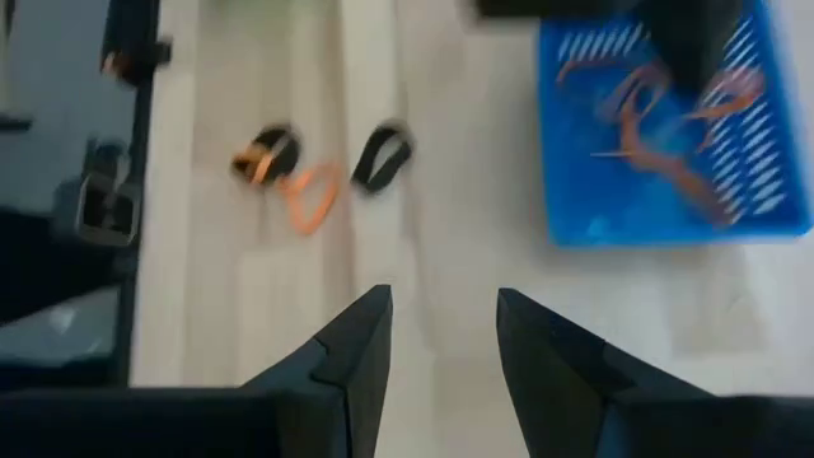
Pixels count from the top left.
Question: Should you shift left or right to be lined up with the black strip at (372, 182)?
Answer: left

Question: How far are the gripper fingertips from the blue basket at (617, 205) in centimeters? A rough figure will do.
Answer: about 19 centimetres

Question: How much farther forward along the gripper's axis is the black strip at (372, 182) than the fingertips in centimeters? A rough figure will do.
Answer: about 18 centimetres

